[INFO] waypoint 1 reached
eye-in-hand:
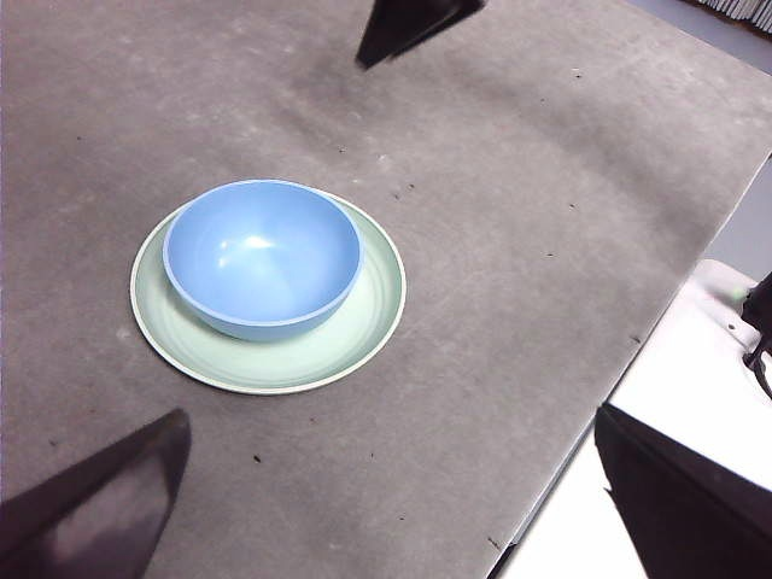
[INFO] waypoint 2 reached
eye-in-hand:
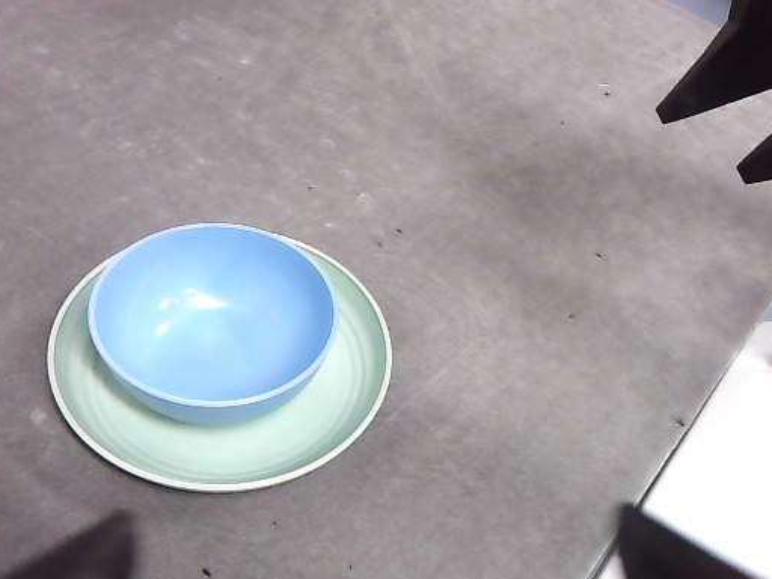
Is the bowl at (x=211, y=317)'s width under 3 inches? no
